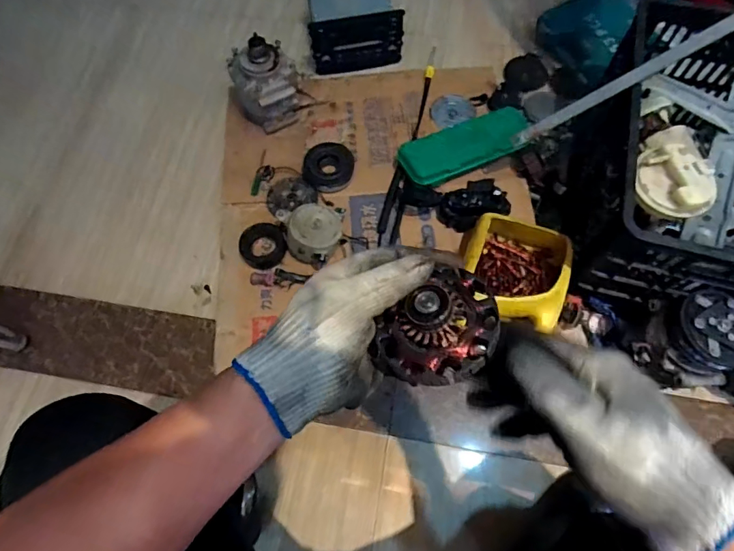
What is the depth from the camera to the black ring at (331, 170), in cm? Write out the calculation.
Edges: (301, 167), (354, 167)
True size across the line of sight ≈ 11.4 cm
Apparent size = 354 − 301 = 53 px
Focal length ≈ 470 px
Distance = focal length × true size / apparent size = 470 × 11.4 / 53 = 101.1 cm
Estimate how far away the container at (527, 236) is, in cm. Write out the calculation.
Edges: (459, 252), (569, 286)
True size across the line of sight ≈ 21.1 cm
Apparent size = √((569 − 459)² + (286 − 252)²) = 115 px
Distance = focal length × true size / apparent size = 470 × 21.1 / 115 = 86.2 cm
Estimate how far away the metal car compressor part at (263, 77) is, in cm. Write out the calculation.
Edges: (263, 37), (263, 129)
True size across the line of sight ≈ 20.0 cm
Apparent size = 129 − 37 = 92 px
Distance = focal length × true size / apparent size = 470 × 20.0 / 92 = 102.2 cm
